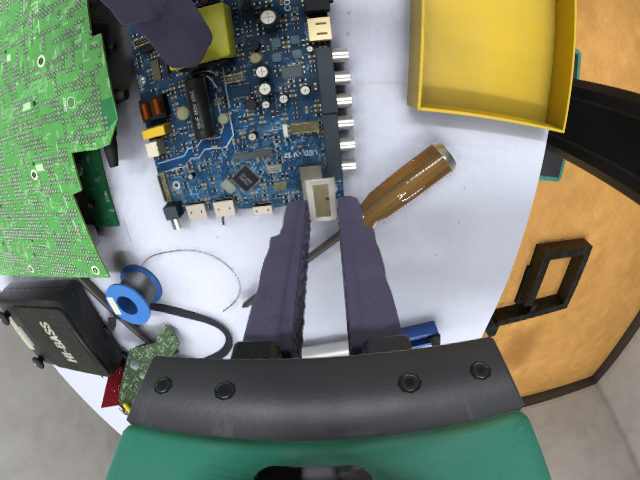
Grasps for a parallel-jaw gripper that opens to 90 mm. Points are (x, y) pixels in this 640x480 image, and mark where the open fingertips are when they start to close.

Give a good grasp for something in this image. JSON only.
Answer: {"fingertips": [[139, 148], [184, 123]]}

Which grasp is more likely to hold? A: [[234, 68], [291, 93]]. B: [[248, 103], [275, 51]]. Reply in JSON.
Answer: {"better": "B", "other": "blocked"}

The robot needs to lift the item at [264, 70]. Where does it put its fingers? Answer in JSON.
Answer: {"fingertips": [[241, 82], [293, 76]]}

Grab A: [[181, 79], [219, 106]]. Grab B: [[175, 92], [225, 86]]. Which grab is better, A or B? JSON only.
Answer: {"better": "B", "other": "slips"}

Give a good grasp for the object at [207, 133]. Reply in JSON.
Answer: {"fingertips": [[181, 107], [233, 101]]}

